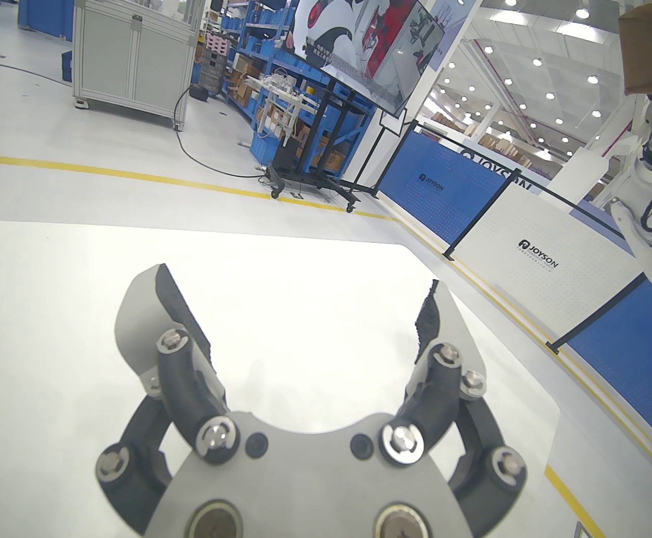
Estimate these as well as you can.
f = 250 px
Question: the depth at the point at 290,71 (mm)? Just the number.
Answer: 3151

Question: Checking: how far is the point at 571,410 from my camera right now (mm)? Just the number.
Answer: 1790

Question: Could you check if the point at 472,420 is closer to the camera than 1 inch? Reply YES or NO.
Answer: NO

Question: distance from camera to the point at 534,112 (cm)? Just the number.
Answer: 487.3

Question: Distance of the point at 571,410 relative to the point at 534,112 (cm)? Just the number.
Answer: 575.0

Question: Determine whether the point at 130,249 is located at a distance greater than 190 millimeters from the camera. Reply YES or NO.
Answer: YES

